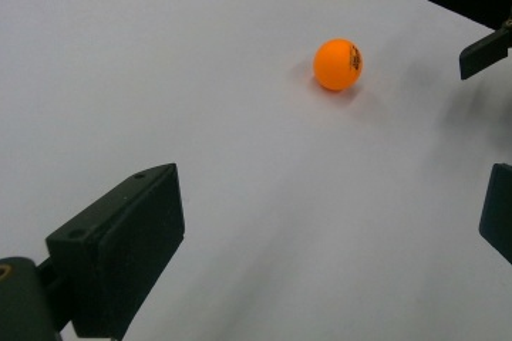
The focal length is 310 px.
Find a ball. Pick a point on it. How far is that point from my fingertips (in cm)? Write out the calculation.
Where the fingertips would meet: at (326, 188), depth ~ 11.2 cm
Ball: at (339, 64), depth ~ 23.7 cm
Forward = object depth - fingertip depth = 23.7 - 11.2 = 12.5 cm
Right of the fingertips ~ 2.2 cm
Down from the fingertips ~ -8.8 cm
Straight-line distance = sqrt(forward**2 + right**2 + down**2) = sqrt(12.5**2 + 2.2**2 + (-8.8)**2) = 15.4 cm
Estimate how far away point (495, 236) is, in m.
0.088
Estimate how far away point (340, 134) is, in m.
0.238
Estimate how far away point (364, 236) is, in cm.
19.1
